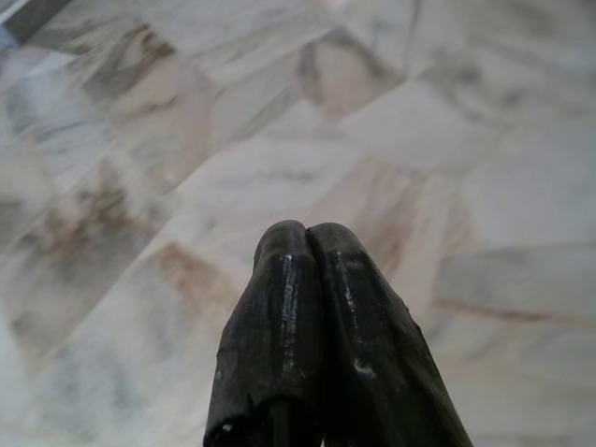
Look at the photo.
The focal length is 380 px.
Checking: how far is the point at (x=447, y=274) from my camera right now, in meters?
~0.781 meters
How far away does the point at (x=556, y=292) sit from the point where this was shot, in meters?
~0.796 meters
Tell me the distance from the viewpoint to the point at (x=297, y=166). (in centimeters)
~88.0 centimeters
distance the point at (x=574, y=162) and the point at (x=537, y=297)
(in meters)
~0.304 meters
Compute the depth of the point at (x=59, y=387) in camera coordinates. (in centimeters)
~74.6 centimeters
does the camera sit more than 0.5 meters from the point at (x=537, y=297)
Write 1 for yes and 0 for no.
1
